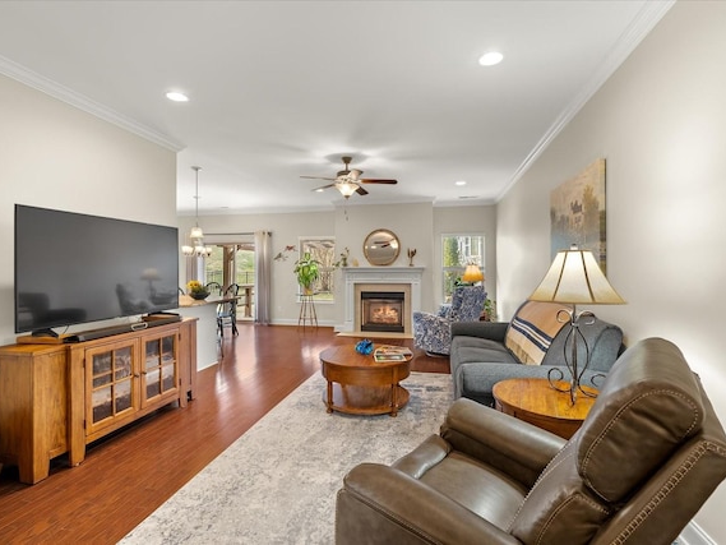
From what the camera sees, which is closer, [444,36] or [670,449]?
[670,449]

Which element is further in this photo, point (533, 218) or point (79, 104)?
point (533, 218)

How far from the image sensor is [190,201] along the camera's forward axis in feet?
24.7

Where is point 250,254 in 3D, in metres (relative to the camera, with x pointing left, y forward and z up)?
(2.78, 9.24, 0.44)

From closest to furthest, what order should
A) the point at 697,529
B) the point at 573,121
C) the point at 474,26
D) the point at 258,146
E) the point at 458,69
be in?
1. the point at 697,529
2. the point at 474,26
3. the point at 458,69
4. the point at 573,121
5. the point at 258,146

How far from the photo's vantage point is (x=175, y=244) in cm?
359

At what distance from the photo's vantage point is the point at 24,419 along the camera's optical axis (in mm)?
2272

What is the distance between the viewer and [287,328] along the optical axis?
8085mm

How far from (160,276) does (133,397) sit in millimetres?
1053

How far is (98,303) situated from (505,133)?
4.02 metres

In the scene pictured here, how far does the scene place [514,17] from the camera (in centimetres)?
209

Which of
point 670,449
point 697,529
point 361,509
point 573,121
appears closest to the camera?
point 670,449

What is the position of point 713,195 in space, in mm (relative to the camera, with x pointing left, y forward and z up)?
(-1521, 1629, 332)

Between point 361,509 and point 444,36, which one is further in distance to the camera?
point 444,36

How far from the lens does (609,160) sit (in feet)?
8.48

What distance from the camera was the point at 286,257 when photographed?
8662 millimetres

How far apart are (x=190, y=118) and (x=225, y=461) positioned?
2900 millimetres

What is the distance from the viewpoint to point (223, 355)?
219 inches

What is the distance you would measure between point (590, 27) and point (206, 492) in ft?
11.5

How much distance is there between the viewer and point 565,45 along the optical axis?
2358mm

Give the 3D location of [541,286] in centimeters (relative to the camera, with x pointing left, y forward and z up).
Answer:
(-94, 198, -7)

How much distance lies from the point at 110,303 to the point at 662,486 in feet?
11.1

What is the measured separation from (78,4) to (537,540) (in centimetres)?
300
